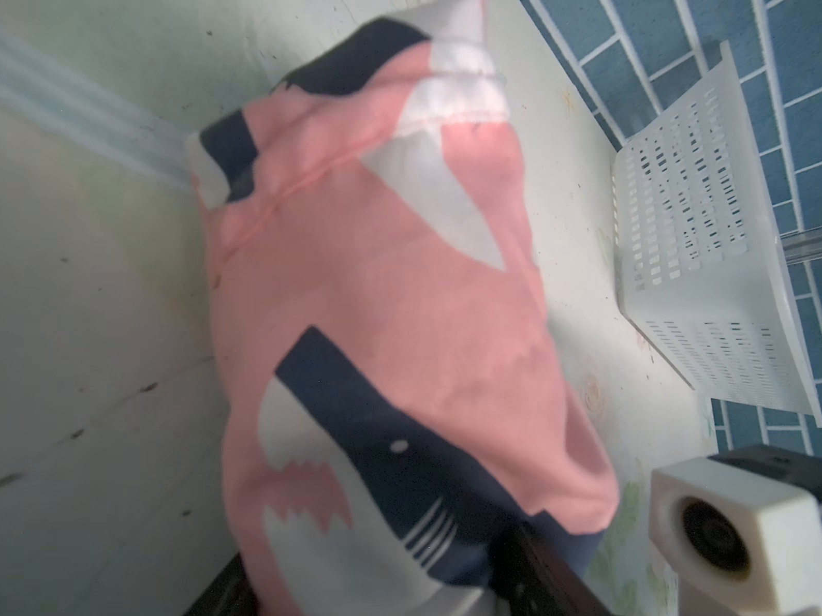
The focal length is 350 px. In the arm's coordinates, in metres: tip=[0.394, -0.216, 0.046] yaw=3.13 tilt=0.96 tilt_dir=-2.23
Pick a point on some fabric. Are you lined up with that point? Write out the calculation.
Fabric: pixel (327, 162)
Where the gripper would land if it went straight down: (332, 500)
Error right in the image ≈ -0.043 m
Error up in the image ≈ 0.068 m
Image right, in the arm's axes = (cos(yaw), sin(yaw)) = (cos(3.13), sin(3.13)) = (-1.000, 0.012)
Image up, in the arm's axes = (-sin(yaw), cos(yaw)) = (-0.012, -1.000)
Move = error right × image right + error up × image up = -0.043 × (-1.000, 0.012) + 0.068 × (-0.012, -1.000) = (0.042, -0.069) m
New position = tip + move = (0.394, -0.216) + (0.042, -0.069) = (0.436, -0.285) m
Length of the move = √(0.042² + (-0.069)²) = 0.081 m
Lined up (within 0.02 m)? 0.081 ≥ 0.02, so no
